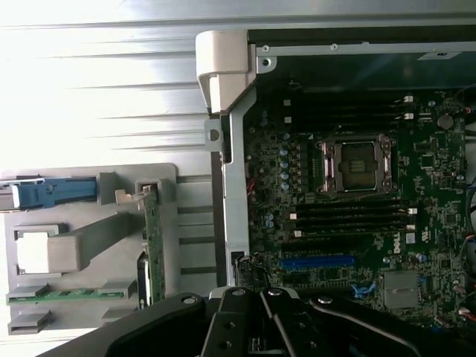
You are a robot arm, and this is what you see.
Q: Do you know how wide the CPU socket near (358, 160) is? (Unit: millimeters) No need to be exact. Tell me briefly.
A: Roughly 85 millimeters.
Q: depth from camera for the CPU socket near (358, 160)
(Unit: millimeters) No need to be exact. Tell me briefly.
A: Approximately 361 millimeters.
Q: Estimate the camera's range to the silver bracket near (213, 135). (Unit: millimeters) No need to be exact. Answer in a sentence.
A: I'd estimate 224 millimeters.
